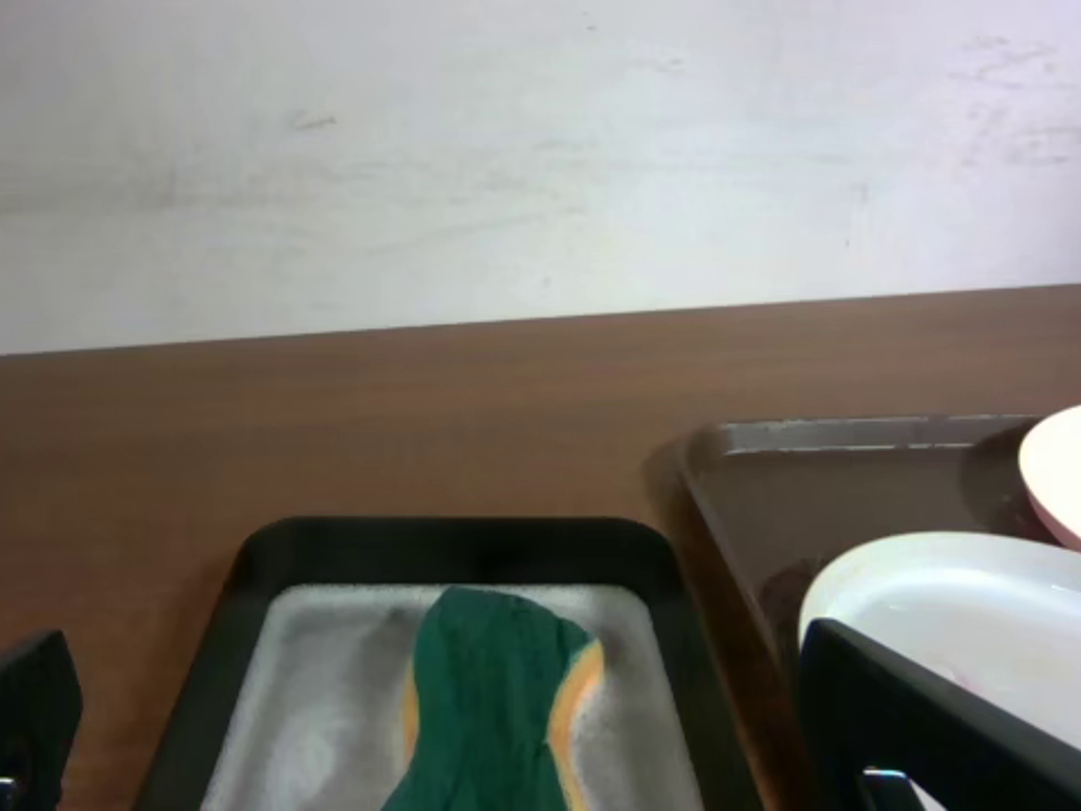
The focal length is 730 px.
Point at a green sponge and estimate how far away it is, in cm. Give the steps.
Location: (507, 672)
Edges: (406, 696), (573, 719)
Span in pixels = sqrt((573 - 406)^2 + (719 - 696)^2) = 169 px
True span: about 6.0 cm
Distance from the camera = focal length * true span / span in pixels = 730 * 6.0 / 169 = 25.9 cm
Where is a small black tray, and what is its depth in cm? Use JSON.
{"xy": [307, 550], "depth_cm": 34.2}
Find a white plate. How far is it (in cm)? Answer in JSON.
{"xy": [1016, 616], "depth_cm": 31.5}
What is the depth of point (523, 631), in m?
0.281
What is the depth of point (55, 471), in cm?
45.1
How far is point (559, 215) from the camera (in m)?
0.597
